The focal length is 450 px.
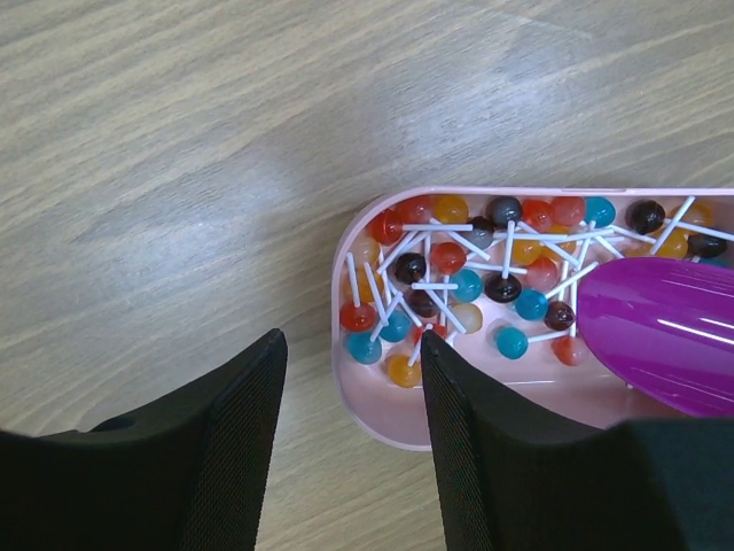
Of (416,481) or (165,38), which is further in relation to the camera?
(416,481)

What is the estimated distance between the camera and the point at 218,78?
0.589 ft

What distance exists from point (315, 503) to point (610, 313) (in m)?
0.166

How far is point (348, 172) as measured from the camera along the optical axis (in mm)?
193

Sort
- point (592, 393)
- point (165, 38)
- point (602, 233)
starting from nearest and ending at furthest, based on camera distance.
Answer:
1. point (165, 38)
2. point (602, 233)
3. point (592, 393)

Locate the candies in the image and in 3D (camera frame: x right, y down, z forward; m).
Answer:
(459,276), at (0.038, -0.002, 0.192)

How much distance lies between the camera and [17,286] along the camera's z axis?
0.187 m

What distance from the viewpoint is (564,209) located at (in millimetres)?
191

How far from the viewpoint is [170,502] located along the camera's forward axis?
0.206ft

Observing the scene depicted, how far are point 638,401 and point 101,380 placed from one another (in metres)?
0.257

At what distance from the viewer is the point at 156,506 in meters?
0.060

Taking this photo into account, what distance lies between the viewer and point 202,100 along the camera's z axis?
181 mm

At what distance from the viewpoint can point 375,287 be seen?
0.187m

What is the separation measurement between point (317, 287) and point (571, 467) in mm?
165

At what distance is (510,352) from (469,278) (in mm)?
43

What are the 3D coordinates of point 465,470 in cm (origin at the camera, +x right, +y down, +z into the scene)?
(1.6, 3.3, 7.7)

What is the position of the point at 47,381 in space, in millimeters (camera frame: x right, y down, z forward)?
(-143, 45, 197)

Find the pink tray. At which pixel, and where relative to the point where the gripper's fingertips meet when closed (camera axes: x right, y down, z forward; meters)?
[337,286], offset (-0.006, -0.017, 0.025)

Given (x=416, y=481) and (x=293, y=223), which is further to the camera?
(x=416, y=481)
